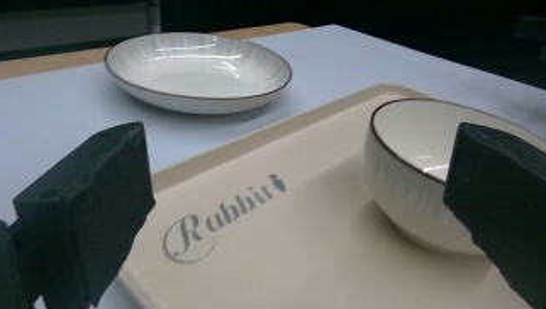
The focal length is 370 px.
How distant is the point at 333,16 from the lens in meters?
1.206

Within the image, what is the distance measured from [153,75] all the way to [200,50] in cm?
7.4

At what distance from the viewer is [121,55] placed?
1.219 feet

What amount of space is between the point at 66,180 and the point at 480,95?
1.766 feet

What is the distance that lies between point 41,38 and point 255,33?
1.338 metres

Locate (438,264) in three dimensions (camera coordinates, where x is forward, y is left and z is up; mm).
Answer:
(217, -98, -65)

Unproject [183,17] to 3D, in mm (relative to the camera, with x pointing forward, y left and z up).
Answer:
(1965, 475, 728)

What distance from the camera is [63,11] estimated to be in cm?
156.8

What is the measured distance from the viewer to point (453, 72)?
0.569 m

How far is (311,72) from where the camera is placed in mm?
480

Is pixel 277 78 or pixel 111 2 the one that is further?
pixel 111 2

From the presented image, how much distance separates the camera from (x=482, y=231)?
0.290 ft

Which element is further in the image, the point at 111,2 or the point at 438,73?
the point at 111,2

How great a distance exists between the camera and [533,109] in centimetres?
47.9

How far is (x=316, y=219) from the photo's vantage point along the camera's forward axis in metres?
0.237

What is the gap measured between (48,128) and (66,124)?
14 mm

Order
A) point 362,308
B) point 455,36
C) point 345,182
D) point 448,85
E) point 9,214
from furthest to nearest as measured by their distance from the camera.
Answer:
point 455,36, point 448,85, point 345,182, point 9,214, point 362,308
